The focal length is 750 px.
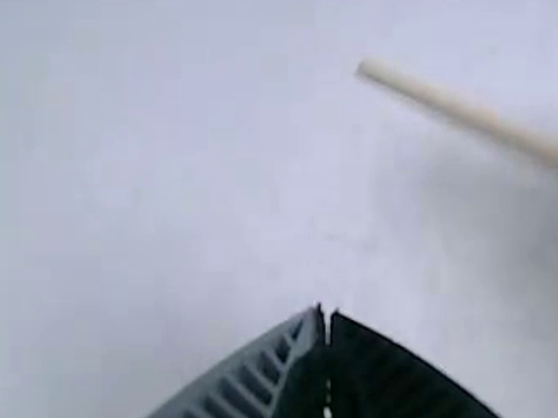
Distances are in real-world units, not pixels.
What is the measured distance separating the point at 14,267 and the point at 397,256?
0.407 feet

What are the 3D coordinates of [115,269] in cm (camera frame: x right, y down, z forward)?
(-5.1, 1.9, 24.4)

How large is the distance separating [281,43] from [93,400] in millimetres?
139

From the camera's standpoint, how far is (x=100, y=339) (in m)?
0.233

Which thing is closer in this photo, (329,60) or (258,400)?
(258,400)

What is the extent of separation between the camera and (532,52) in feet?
0.814

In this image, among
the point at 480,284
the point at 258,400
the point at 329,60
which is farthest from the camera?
the point at 329,60

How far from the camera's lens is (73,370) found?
23.0 cm

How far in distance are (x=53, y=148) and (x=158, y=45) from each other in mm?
56

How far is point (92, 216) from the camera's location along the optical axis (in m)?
0.257

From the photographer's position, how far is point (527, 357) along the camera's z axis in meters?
0.197

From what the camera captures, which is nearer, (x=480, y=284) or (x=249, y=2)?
(x=480, y=284)

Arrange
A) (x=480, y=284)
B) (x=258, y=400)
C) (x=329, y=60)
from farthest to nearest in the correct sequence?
(x=329, y=60)
(x=480, y=284)
(x=258, y=400)

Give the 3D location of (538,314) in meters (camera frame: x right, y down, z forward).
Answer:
(0.071, 0.029, 0.202)

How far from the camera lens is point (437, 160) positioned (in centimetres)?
23.5

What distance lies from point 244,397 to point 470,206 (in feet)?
0.434

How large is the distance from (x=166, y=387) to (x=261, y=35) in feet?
0.444

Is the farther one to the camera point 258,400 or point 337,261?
point 337,261

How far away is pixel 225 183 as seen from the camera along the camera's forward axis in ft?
0.824

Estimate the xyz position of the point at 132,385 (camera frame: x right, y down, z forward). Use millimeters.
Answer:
(-42, 50, 223)

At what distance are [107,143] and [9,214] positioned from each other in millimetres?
40

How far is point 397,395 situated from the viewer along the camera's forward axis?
4.47 inches

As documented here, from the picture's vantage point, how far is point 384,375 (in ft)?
0.390
